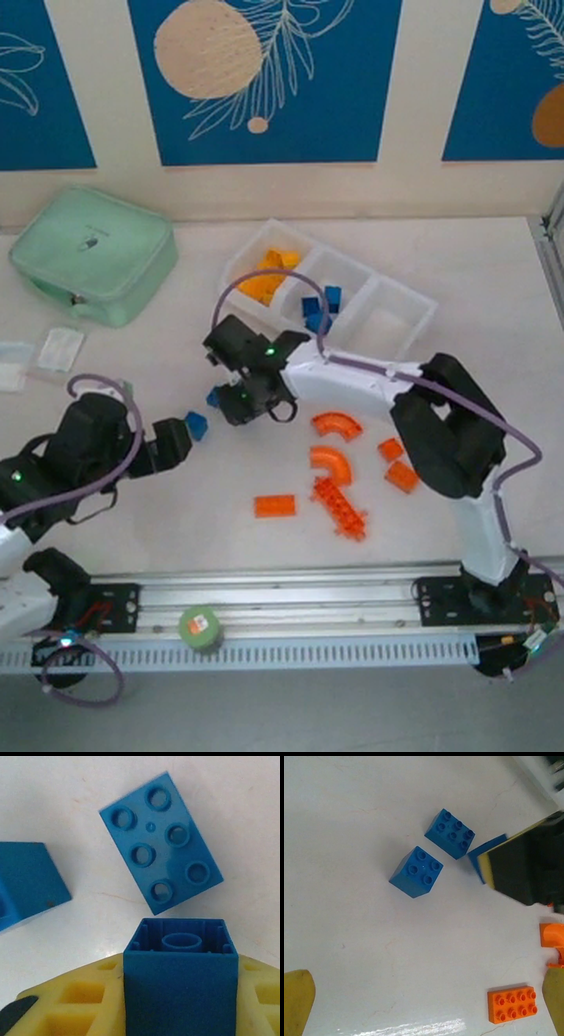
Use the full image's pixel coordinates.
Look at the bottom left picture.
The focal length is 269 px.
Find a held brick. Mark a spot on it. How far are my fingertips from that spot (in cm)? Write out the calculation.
Where the fingertips would meet: pixel (180, 968), depth ≈ 9.4 cm
Held brick: pixel (180, 981), depth ≈ 7.2 cm
Forward = object depth - fingertip depth = 7.2 - 9.4 = -2.2 cm
Right of the fingertips ≈ 0.0 cm
Down from the fingertips ≈ -0.4 cm
Straight-line distance = √(forward² + right² + down²) = √((-2.2)² + 0.0² + (-0.4)²) = 2.2 cm
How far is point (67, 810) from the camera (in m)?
0.126
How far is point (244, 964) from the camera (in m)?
0.083
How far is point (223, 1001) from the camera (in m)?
0.062
